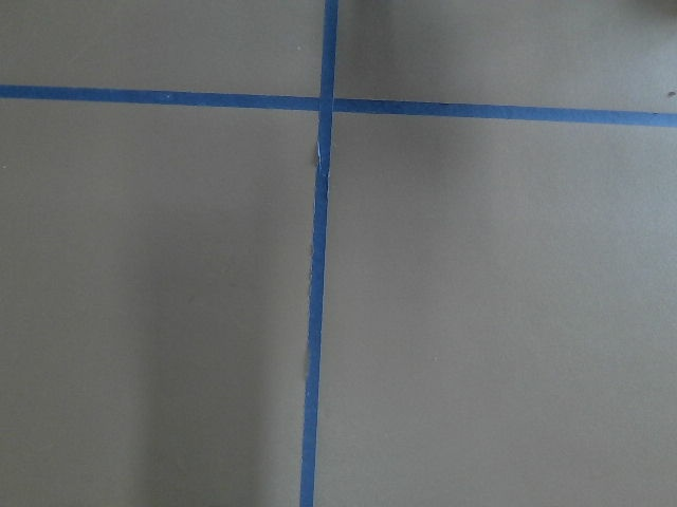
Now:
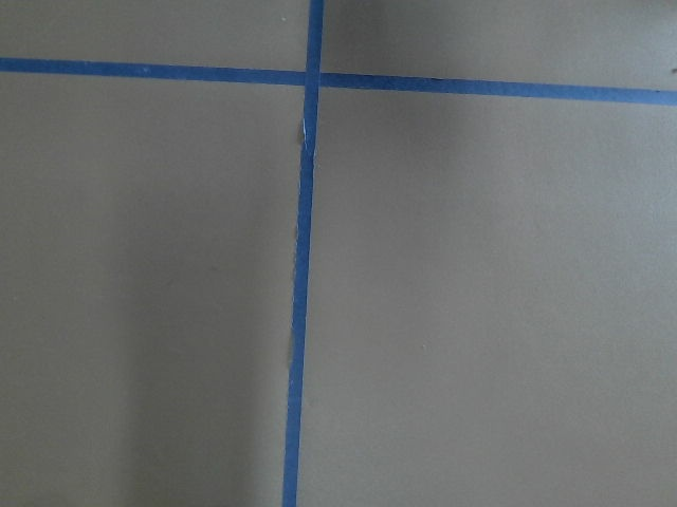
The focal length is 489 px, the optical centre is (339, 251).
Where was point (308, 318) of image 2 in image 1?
[323, 332]
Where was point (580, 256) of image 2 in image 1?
[583, 271]
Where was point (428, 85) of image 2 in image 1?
[437, 109]
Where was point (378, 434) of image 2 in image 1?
[391, 444]
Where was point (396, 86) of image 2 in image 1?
[405, 110]
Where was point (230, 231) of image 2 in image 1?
[248, 249]
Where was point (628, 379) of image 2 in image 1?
[632, 389]
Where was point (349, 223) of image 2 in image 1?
[362, 241]
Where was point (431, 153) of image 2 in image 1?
[439, 174]
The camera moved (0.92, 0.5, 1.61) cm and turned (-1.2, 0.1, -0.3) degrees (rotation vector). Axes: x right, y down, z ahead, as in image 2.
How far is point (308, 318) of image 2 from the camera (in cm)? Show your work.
In image 1: (323, 332)
Lens distortion: small
With the camera's turn undone = (323, 332) rotated by (1.2, -0.1, 0.3) degrees = (322, 321)
Shift in x = 322 - 308 = 14 px
Pixels from centre = 322 - 339 = -17 px
Depth = (focal length * move right - pixels from centre * move ahead) / shift = (489 * 0.92 - (-17) * 1.61) / 14 = (449.88 - (-27.37)) / 14 = 477.25 / 14 = 34.1 cm
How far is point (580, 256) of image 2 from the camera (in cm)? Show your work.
In image 1: (583, 271)
Lens distortion: small
With the camera's turn undone = (583, 271) rotated by (1.2, -0.1, 0.3) degrees = (582, 262)
Shift in y = 262 - 256 = 6 px, too small to triangulate
Depth ~ 34.6 cm
